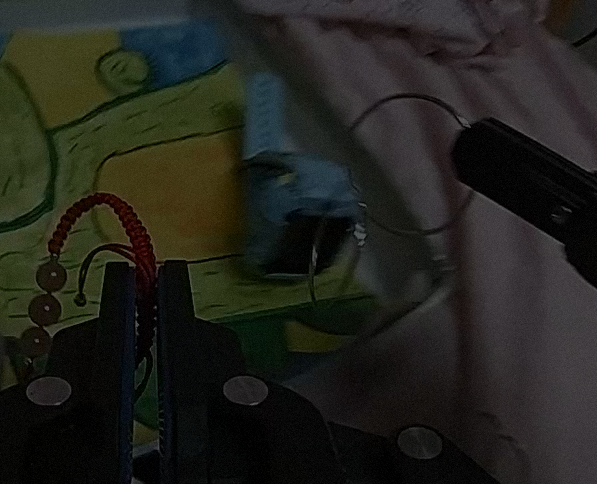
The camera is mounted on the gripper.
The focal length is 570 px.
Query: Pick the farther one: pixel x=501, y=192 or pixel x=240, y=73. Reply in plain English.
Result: Between pixel x=240, y=73 and pixel x=501, y=192, the one that lies farther from the camera is pixel x=240, y=73.
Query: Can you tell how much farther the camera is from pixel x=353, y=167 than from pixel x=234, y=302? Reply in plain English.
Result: Behind pixel x=234, y=302, at a greater camera distance, sits pixel x=353, y=167, by 5.2 centimetres.
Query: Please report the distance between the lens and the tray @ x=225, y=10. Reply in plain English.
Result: The tray @ x=225, y=10 sits 33.2 centimetres from the camera.
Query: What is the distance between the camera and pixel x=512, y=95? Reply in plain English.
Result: Pixel x=512, y=95 appears at a camera distance of 43.3 centimetres.
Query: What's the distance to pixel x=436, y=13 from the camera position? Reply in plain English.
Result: The distance between the lens and pixel x=436, y=13 is 41.2 centimetres.
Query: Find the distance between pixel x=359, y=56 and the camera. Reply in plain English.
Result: Seen from the camera, pixel x=359, y=56 lies at a depth of 39.6 centimetres.
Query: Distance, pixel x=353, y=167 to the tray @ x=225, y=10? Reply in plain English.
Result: The 3D distance between pixel x=353, y=167 and the tray @ x=225, y=10 comes to 13.3 centimetres.
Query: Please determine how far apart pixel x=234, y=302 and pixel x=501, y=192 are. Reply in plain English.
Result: In the real scene, pixel x=234, y=302 and pixel x=501, y=192 are separated by 12.4 centimetres, point to point.
